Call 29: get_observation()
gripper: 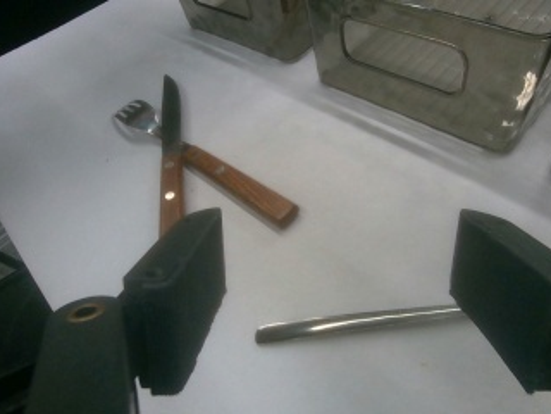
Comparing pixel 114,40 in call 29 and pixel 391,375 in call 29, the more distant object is pixel 114,40 in call 29.
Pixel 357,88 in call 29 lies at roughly 260 millimetres from the camera.
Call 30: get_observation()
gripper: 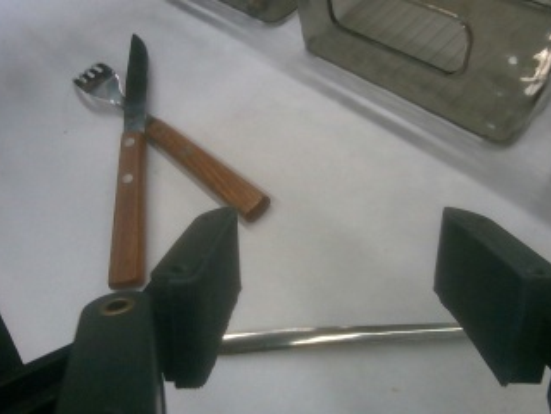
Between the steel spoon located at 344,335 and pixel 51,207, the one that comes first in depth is the steel spoon located at 344,335.
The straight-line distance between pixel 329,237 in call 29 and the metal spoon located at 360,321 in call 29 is 51 millimetres.
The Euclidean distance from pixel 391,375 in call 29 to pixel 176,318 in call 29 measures 126 millimetres.
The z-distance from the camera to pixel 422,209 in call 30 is 179 millimetres.
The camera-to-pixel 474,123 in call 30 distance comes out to 184 millimetres.
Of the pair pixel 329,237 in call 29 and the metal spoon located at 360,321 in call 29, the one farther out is pixel 329,237 in call 29.
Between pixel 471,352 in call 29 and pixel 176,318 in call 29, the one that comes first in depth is pixel 176,318 in call 29.
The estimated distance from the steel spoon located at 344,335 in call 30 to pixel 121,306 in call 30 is 110 millimetres.
